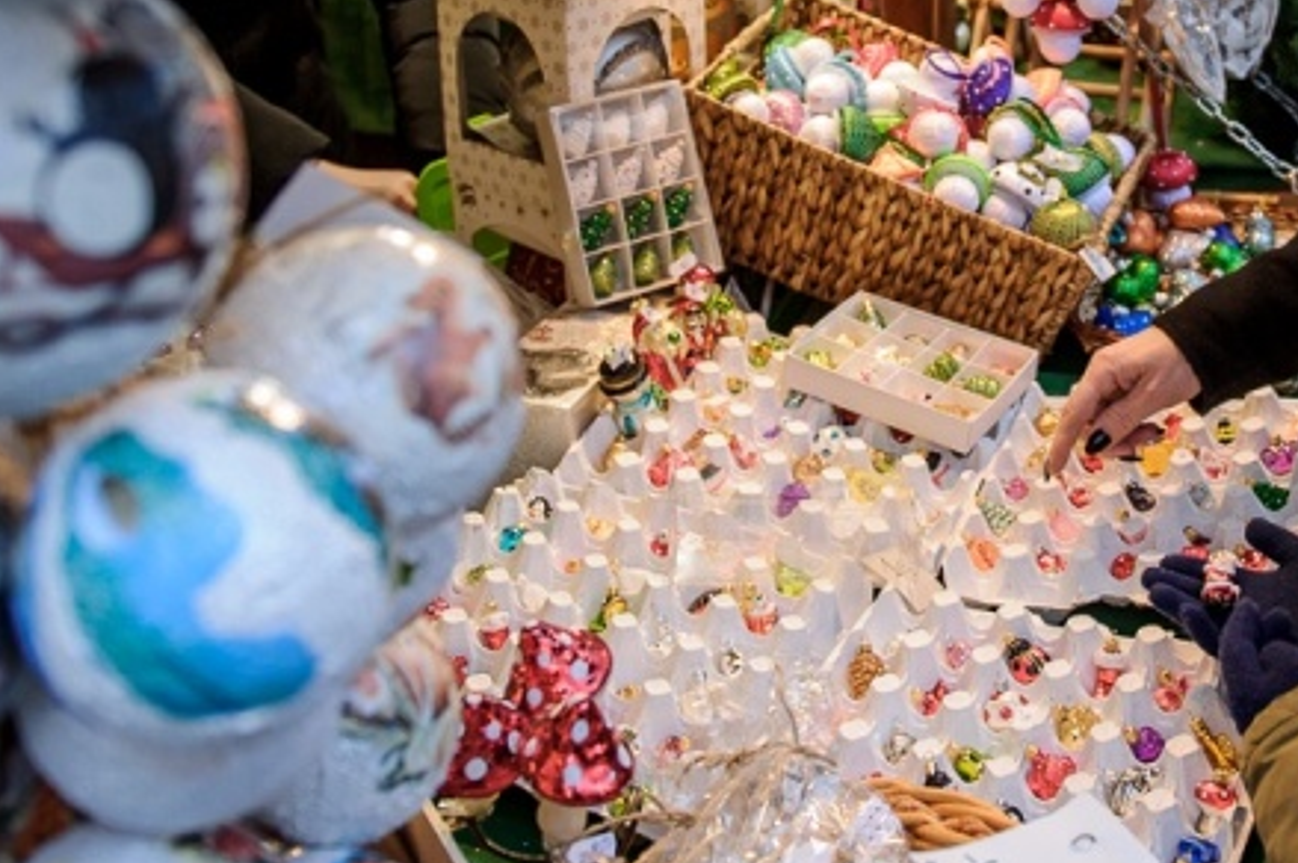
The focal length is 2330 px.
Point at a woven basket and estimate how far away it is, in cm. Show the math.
Location: (873, 214)
Endpoints: (690, 107), (1068, 320)
Span in the image = √((1068 − 690)² + (320 − 107)²) = 434 px
Physical span ≈ 35.0 cm
Depth = focal length × physical span / span in the image = 2330 × 35.0 / 434 = 187.9 cm
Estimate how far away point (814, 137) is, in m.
1.908
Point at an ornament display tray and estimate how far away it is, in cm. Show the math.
Location: (909, 370)
Endpoints: (790, 347), (1027, 391)
Span in the image = √((1027 − 790)² + (391 − 347)²) = 241 px
Physical span ≈ 18.0 cm
Depth = focal length × physical span / span in the image = 2330 × 18.0 / 241 = 174.0 cm
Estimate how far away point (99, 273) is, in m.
0.725
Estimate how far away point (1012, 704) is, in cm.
137.8
